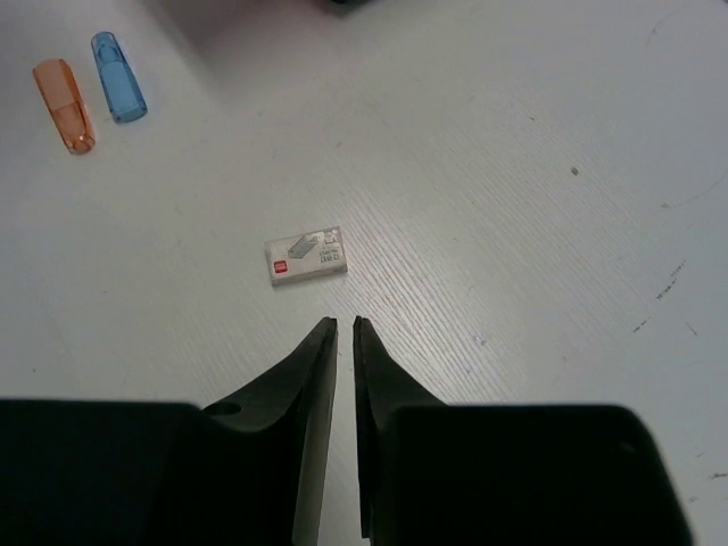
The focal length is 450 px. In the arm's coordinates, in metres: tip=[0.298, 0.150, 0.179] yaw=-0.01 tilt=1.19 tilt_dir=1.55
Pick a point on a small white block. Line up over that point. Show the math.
Small white block: pixel (312, 255)
Where the gripper would land: (349, 374)
Offset right in the image ≈ -0.028 m
Offset up in the image ≈ 0.081 m
Image right, in the arm's axes = (cos(yaw), sin(yaw)) = (cos(-0.01), sin(-0.01)) = (1.000, -0.010)
Image up, in the arm's axes = (-sin(yaw), cos(yaw)) = (0.010, 1.000)
Move = offset right × image right + offset up × image up = -0.028 × (1.000, -0.010) + 0.081 × (0.010, 1.000) = (-0.027, 0.081) m
Target = tip + move = (0.298, 0.150) + (-0.027, 0.081) = (0.271, 0.231) m
Distance to move = √((-0.027)² + 0.081²) = 0.085 m
Lined up before moving (within 0.02 m)? 0.085 ≥ 0.02, so no
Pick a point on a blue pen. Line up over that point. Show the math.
Blue pen: pixel (127, 107)
Where the gripper would land: (349, 374)
Offset right in the image ≈ -0.177 m
Offset up in the image ≈ 0.202 m
Image right, in the arm's axes = (cos(yaw), sin(yaw)) = (cos(-0.01), sin(-0.01)) = (1.000, -0.010)
Image up, in the arm's axes = (-sin(yaw), cos(yaw)) = (0.010, 1.000)
Move = offset right × image right + offset up × image up = -0.177 × (1.000, -0.010) + 0.202 × (0.010, 1.000) = (-0.175, 0.204) m
Target = tip + move = (0.298, 0.150) + (-0.175, 0.204) = (0.123, 0.354) m
Distance to move = √((-0.175)² + 0.204²) = 0.269 m
Lined up before moving (within 0.02 m)? 0.269 ≥ 0.02, so no
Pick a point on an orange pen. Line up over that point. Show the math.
Orange pen: pixel (54, 79)
Where the gripper would land: (349, 374)
Offset right in the image ≈ -0.240 m
Offset up in the image ≈ 0.229 m
Image right, in the arm's axes = (cos(yaw), sin(yaw)) = (cos(-0.01), sin(-0.01)) = (1.000, -0.010)
Image up, in the arm's axes = (-sin(yaw), cos(yaw)) = (0.010, 1.000)
Move = offset right × image right + offset up × image up = -0.240 × (1.000, -0.010) + 0.229 × (0.010, 1.000) = (-0.238, 0.231) m
Target = tip + move = (0.298, 0.150) + (-0.238, 0.231) = (0.060, 0.381) m
Distance to move = √((-0.238)² + 0.231²) = 0.332 m
Lined up before moving (within 0.02 m)? 0.332 ≥ 0.02, so no
